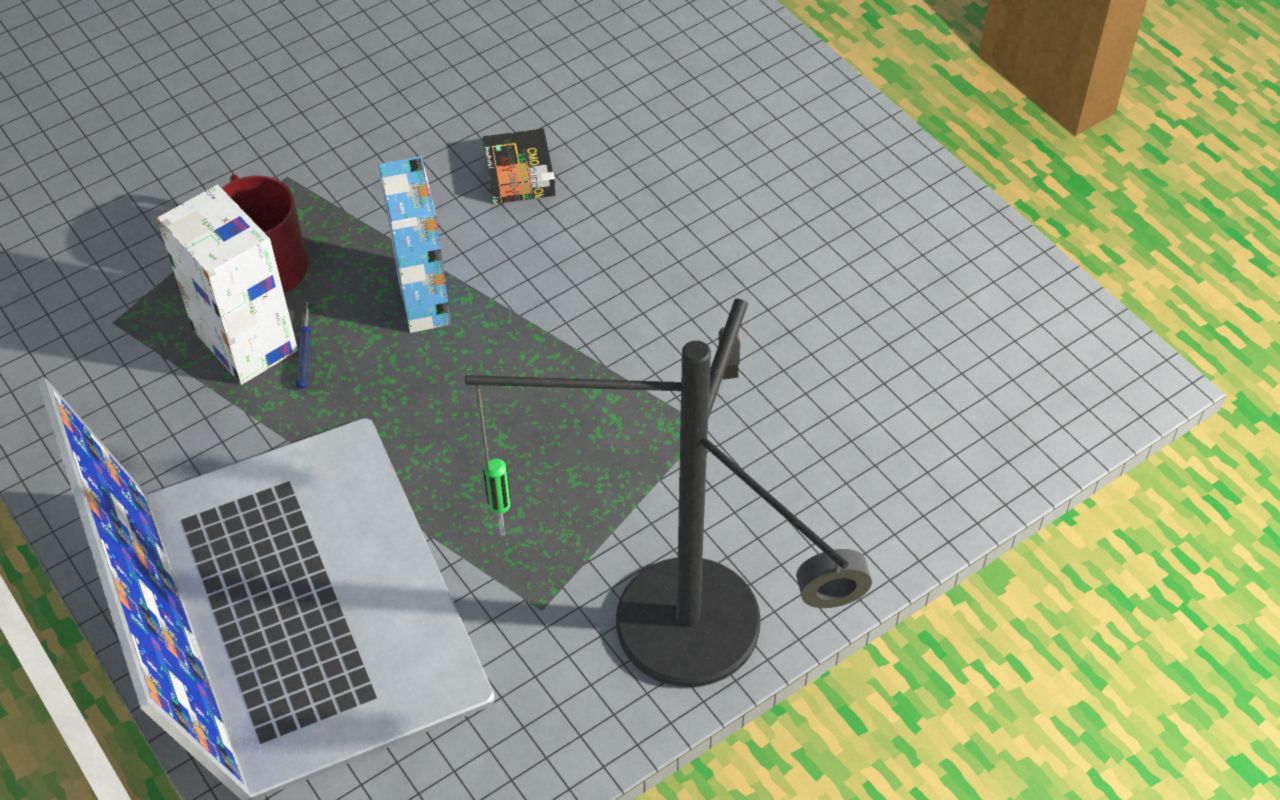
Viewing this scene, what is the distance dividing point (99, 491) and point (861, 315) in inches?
31.84

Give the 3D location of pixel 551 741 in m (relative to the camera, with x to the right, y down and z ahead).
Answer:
(-0.080, 0.309, 1.641)

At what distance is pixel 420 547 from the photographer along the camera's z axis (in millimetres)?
1751

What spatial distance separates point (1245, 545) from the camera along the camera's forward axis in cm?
285.7

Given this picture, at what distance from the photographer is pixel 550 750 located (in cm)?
163.5

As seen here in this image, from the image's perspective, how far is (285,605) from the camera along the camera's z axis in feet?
5.617

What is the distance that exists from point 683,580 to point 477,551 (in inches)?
9.35

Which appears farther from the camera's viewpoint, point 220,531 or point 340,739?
point 220,531

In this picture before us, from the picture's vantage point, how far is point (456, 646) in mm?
1686

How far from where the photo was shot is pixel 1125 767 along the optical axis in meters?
2.631

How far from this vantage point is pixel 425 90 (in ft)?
7.050

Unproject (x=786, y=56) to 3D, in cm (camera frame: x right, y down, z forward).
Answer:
(17.6, -41.4, 218.0)

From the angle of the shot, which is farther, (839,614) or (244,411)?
(244,411)

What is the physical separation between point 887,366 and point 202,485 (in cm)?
71.0

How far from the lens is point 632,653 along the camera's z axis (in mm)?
1679

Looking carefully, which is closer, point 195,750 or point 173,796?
point 195,750

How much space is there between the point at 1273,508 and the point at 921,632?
0.625m
